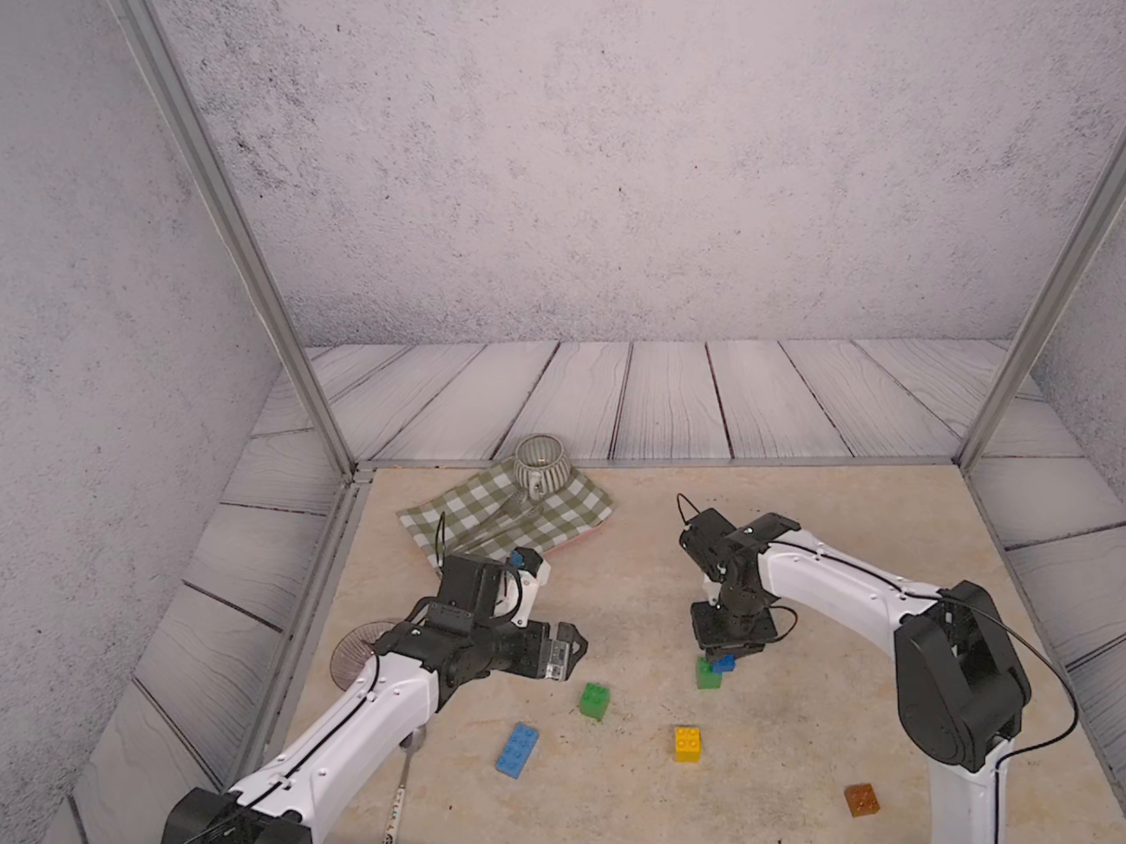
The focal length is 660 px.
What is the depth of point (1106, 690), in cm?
92.1
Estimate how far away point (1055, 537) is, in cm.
102.9
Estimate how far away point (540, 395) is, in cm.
115.8
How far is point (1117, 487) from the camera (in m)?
0.899
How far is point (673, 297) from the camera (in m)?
1.026
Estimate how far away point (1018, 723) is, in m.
0.555
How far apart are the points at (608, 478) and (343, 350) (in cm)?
50.0
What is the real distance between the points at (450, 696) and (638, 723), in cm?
36.1
